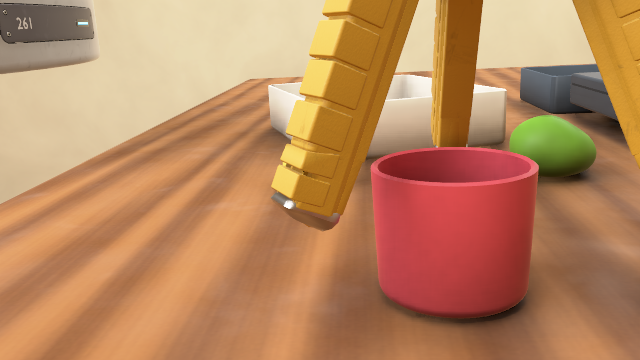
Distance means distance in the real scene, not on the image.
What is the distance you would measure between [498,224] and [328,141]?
6.4 centimetres

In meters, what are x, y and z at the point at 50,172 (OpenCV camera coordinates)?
(-1.083, -0.030, 2.408)

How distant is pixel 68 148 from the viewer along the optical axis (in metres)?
2.378

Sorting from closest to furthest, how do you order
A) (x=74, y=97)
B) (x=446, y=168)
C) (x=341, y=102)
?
1. (x=341, y=102)
2. (x=446, y=168)
3. (x=74, y=97)

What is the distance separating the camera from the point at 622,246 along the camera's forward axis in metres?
0.268

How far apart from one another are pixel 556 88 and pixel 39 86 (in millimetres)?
2177

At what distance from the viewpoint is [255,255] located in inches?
11.00

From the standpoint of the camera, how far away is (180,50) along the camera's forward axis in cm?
225.2

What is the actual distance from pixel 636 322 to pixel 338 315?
0.101m

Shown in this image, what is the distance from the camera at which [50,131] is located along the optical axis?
236.5 centimetres

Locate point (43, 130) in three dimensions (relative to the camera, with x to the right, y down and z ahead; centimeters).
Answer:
(-109.1, -19.5, 236.6)

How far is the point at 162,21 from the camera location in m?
2.229

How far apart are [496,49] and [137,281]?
2115 mm

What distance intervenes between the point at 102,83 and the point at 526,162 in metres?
2.302

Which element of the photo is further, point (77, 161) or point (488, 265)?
point (77, 161)

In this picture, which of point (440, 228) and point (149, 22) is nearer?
point (440, 228)

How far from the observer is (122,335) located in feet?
0.692

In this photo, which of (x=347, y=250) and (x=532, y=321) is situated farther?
(x=347, y=250)

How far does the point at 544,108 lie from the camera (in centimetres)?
64.7

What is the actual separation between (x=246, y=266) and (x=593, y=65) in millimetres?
620

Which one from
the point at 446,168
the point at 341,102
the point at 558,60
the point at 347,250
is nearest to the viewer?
the point at 341,102

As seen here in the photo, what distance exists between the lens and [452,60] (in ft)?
0.824

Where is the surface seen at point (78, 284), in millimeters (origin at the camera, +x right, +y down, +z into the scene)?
(-103, 45, 257)
